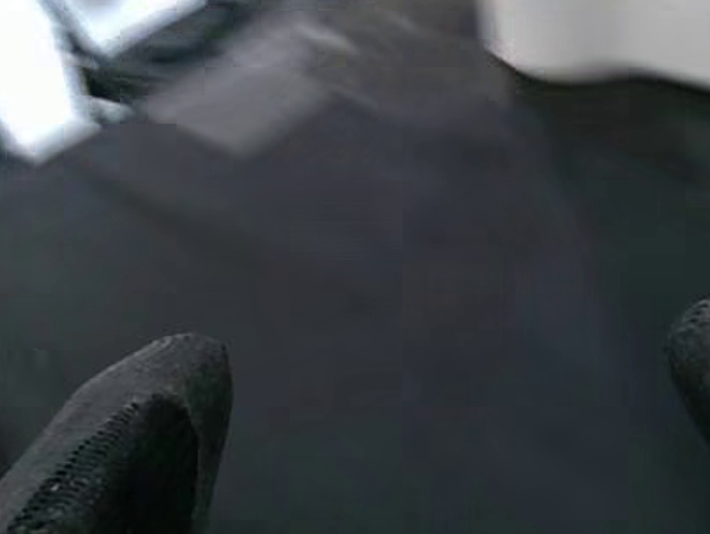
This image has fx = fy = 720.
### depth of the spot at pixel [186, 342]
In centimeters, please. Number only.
9.7

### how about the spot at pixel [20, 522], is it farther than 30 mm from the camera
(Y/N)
Y

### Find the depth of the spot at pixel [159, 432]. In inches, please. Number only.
3.1

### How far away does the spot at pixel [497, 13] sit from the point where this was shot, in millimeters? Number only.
294

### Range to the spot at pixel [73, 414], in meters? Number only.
0.076

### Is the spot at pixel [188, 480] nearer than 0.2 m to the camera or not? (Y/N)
Y

